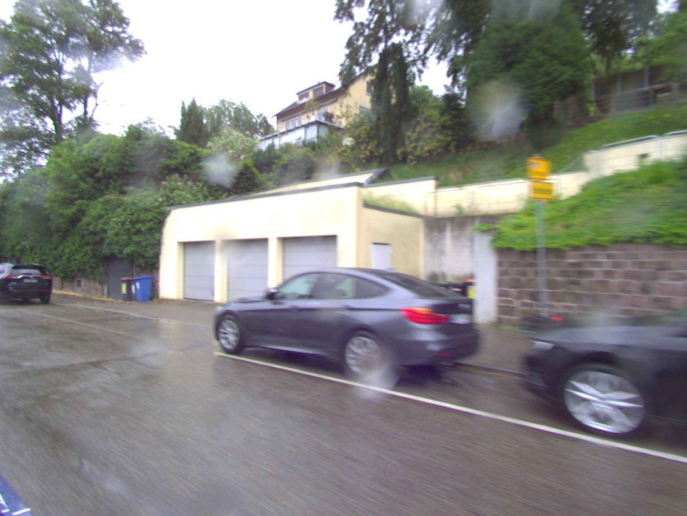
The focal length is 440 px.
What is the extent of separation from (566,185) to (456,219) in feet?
11.2

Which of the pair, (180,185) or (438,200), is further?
(180,185)

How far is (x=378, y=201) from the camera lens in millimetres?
14228

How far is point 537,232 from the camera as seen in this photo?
9.97m

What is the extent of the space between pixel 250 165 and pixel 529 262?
50.0 ft

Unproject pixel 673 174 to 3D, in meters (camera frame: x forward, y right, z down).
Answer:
(9.63, 7.13, -1.76)

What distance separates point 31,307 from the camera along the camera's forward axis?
16243mm

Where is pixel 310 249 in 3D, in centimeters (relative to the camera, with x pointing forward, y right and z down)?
(1384, -103, -25)

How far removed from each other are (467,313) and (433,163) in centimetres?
1537

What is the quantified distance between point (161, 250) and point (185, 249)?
1.30 meters

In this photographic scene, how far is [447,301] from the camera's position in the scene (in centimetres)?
552

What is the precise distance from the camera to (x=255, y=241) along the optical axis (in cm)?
1544

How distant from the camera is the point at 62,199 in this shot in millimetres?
21332

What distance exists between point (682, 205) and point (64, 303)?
21.1 meters

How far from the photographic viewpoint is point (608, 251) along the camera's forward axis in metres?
8.61

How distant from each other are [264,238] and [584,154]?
10.8m

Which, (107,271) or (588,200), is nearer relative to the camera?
(588,200)

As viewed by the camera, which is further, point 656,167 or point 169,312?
point 169,312

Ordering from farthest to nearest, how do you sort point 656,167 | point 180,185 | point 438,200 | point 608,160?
point 180,185 > point 438,200 > point 608,160 > point 656,167

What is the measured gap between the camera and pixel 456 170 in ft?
57.9

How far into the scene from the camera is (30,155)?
33.4 m

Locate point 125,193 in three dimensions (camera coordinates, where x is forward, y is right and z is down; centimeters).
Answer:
(2034, -1021, -296)

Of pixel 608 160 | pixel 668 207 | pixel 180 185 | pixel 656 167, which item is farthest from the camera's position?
pixel 180 185
